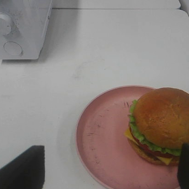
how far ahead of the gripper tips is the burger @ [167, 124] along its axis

16.5 centimetres

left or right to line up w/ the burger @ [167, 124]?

Right

